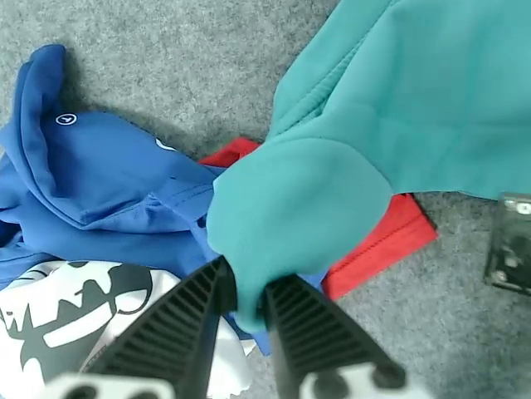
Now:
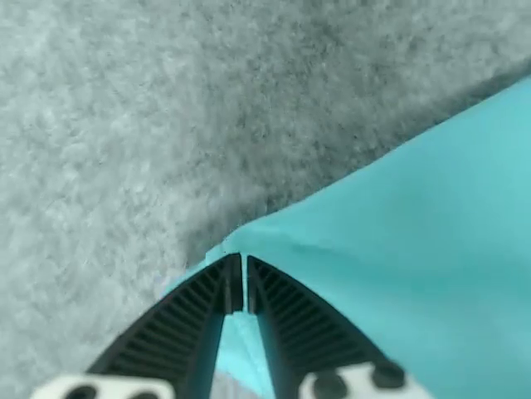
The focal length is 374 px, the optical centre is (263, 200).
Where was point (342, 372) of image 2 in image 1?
on the gripper
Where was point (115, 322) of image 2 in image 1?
[259, 55]
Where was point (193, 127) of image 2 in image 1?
out of view
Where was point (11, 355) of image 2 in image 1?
[168, 71]
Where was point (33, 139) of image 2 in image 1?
out of view
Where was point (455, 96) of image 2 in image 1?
out of view
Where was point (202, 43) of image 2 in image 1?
out of view
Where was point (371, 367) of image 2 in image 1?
on the gripper
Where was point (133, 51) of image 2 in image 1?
out of view
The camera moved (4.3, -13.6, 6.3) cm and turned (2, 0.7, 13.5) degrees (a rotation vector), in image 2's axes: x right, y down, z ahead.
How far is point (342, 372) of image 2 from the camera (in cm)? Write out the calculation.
In image 1: it moves with the camera, so can't triangulate
Depth by eye ≈ 7.5 cm
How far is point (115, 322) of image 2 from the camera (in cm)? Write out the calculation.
In image 1: (259, 55)
Lens distortion: small
With the camera's turn undone = (259, 55) rotated by (-2, -0.7, -13.5) degrees = (223, 75)
Shift in y = 75 - 322 = -247 px
Pixels from centre = 75 - 200 = -125 px
Depth = (focal length * move down - pixels from centre * move ahead) / shift = (374 * (-13.6) - (-125) * 6.3) / (-247) = (-5086.4 - (-787.5)) / (-247) = -4298.9 / (-247) = 17.4 cm
